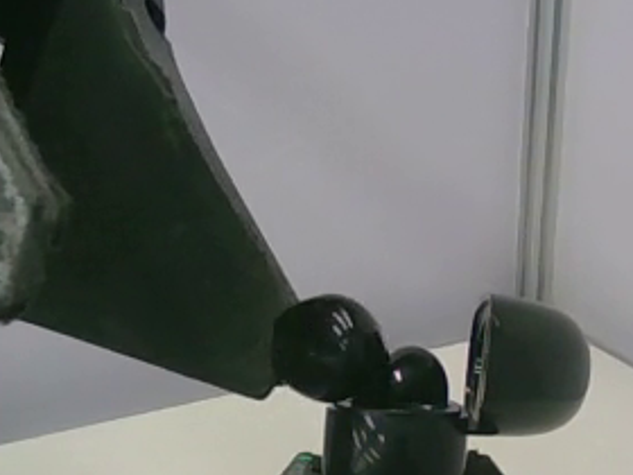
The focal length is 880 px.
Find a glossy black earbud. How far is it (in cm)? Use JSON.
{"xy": [326, 351], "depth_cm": 12.4}
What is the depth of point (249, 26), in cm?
74.9
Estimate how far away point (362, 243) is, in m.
0.88
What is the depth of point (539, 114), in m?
0.90
